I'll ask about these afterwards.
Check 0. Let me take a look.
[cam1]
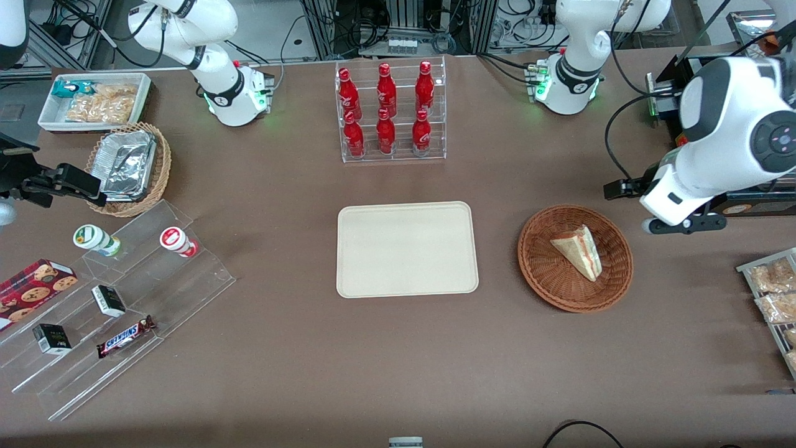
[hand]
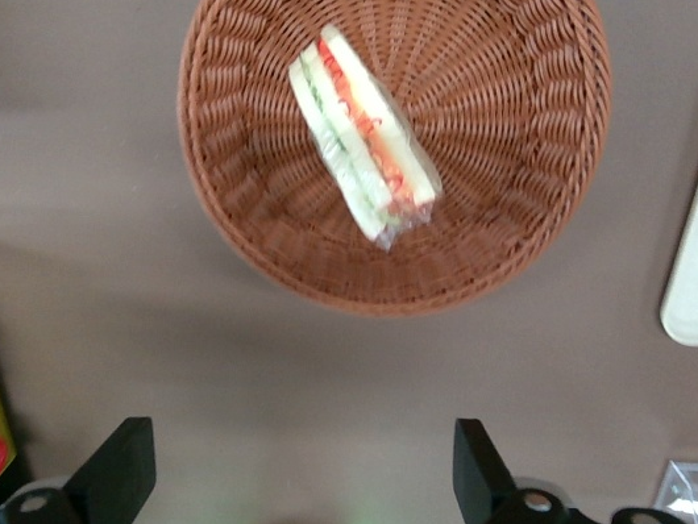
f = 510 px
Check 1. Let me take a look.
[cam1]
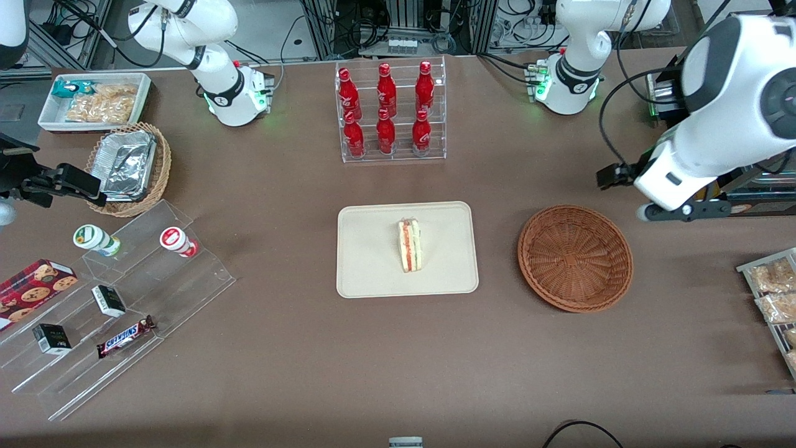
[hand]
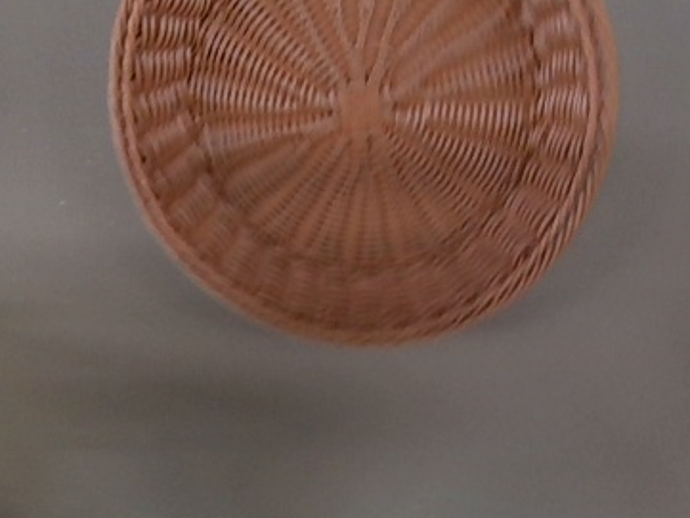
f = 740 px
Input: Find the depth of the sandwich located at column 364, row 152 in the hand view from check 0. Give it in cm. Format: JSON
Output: {"result_cm": 31.0}
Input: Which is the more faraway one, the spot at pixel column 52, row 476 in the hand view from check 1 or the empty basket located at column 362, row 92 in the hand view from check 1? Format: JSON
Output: {"result": "spot at pixel column 52, row 476 in the hand view from check 1"}
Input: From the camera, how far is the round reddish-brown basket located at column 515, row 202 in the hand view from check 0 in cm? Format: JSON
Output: {"result_cm": 39.7}
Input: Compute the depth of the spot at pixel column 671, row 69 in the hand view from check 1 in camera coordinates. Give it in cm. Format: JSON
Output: {"result_cm": 46.3}
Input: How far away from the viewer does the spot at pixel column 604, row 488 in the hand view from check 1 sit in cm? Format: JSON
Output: {"result_cm": 56.7}
